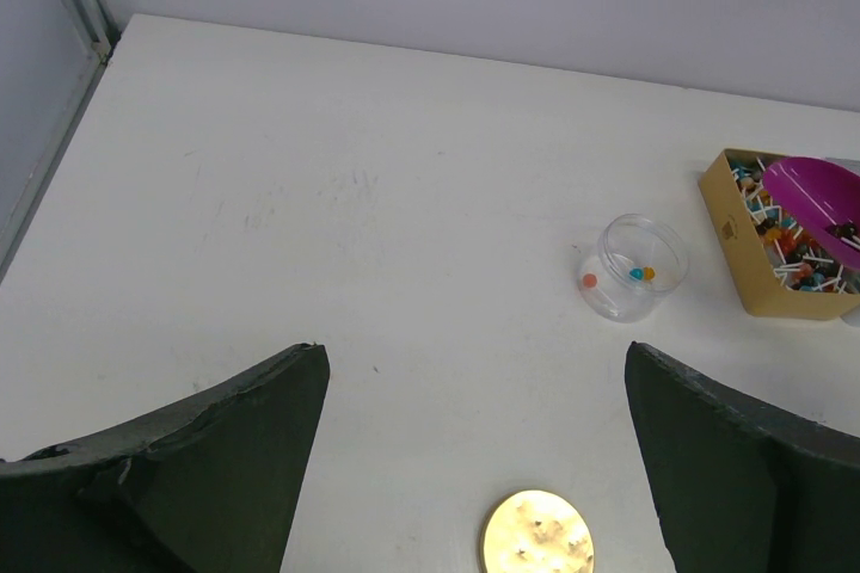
[request] Do you know how far the fingertips are from the magenta scoop at x=828, y=197?
Options: 199 mm | 105 mm | 377 mm | 712 mm
[reply] 377 mm
[request] Looking down from my wrist, is the round gold lid at x=536, y=537 off to my left?
Options: No | Yes
[reply] No
[request] Tool tip moves 30 mm along its heading. Still short of the round gold lid at x=536, y=537 afterwards?
Options: No | Yes
[reply] No
